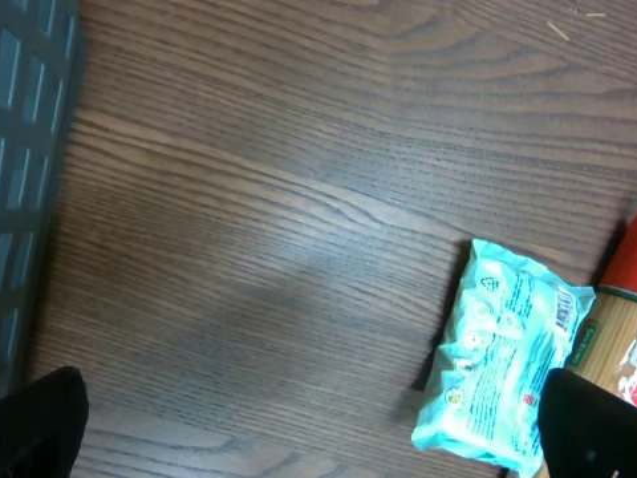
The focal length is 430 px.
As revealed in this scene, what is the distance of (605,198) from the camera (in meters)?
0.287

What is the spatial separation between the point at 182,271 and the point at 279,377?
8.7 centimetres

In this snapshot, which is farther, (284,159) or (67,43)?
(284,159)

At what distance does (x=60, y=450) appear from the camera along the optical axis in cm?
8.3

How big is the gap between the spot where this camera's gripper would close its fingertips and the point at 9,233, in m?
0.159

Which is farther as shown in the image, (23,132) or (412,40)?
(412,40)

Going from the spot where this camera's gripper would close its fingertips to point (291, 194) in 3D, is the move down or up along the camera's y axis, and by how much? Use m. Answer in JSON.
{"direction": "up", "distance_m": 0.061}

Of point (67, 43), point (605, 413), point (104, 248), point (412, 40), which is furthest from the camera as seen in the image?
point (412, 40)

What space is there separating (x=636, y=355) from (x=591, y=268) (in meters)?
0.059

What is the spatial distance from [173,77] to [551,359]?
27.6 cm

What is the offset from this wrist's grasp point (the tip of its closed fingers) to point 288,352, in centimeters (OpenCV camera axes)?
(-1.5, 3.5, 16.8)

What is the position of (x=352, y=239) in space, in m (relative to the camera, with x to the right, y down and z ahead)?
(0.020, 0.000, 0.267)

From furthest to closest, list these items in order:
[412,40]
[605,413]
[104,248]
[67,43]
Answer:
[412,40] → [104,248] → [67,43] → [605,413]

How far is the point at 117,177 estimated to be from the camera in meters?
0.250

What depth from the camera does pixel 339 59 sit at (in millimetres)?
265

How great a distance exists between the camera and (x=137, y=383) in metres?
0.253

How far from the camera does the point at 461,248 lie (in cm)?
27.5

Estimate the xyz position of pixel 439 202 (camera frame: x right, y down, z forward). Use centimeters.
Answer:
(7.6, -2.3, 27.3)

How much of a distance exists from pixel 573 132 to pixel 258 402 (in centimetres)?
26.6

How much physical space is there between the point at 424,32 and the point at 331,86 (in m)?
0.069

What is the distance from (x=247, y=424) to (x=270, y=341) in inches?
2.05

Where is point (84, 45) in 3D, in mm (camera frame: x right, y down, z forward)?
(-136, -112, 245)

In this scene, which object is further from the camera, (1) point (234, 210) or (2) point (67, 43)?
(1) point (234, 210)

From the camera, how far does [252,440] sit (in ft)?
0.856

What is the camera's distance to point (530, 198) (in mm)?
280

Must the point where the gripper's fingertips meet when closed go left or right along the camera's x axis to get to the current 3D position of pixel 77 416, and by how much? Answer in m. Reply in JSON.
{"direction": "left", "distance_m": 0.048}

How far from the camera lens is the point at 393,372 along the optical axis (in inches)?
10.65
